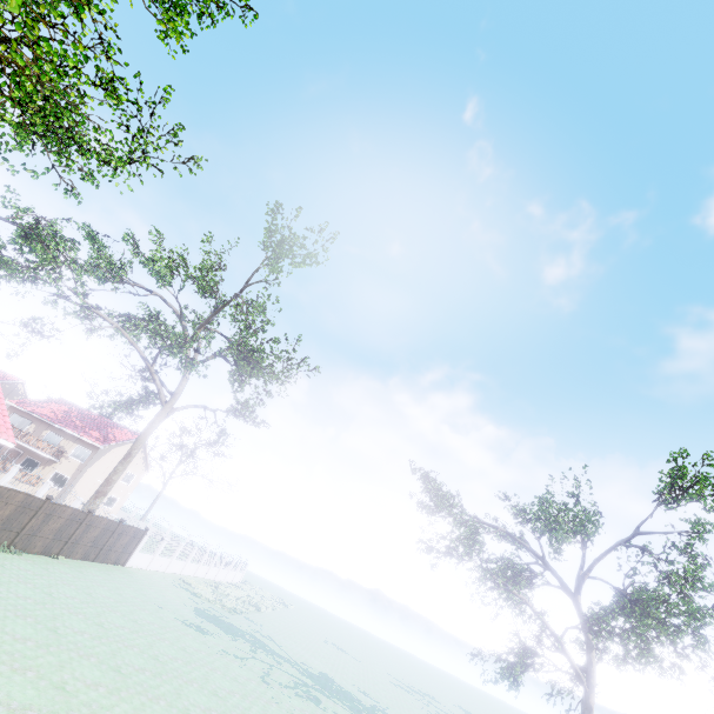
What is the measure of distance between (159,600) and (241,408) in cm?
2906

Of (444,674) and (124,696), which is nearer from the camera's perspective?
(124,696)

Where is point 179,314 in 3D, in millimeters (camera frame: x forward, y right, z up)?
(43281, -20153, 4854)

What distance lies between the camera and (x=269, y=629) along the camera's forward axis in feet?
96.9

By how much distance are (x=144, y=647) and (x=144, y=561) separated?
1633cm

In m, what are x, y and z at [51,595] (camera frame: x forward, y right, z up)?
(14.65, -11.78, -9.19)

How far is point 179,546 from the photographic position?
32.0 metres

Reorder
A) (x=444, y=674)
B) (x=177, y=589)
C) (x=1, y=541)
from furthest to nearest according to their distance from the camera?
1. (x=444, y=674)
2. (x=177, y=589)
3. (x=1, y=541)

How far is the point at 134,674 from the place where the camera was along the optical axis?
11.7 meters

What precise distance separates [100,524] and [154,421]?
50.4 feet

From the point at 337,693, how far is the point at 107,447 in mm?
34870

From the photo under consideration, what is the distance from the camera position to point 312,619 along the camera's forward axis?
5049cm

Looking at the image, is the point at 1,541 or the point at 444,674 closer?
the point at 1,541

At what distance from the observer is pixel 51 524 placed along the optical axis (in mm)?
19094

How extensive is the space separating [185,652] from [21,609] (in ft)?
20.9

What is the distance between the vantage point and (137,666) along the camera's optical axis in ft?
40.3

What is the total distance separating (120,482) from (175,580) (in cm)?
2080

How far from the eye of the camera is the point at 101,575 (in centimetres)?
2080

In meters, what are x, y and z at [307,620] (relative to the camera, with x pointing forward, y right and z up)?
(46.90, -6.16, -32.98)

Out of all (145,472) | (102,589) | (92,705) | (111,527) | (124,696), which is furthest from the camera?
(145,472)

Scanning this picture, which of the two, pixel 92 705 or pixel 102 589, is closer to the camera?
pixel 92 705

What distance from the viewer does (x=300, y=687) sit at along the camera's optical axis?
1824cm

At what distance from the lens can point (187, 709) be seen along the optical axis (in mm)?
11098
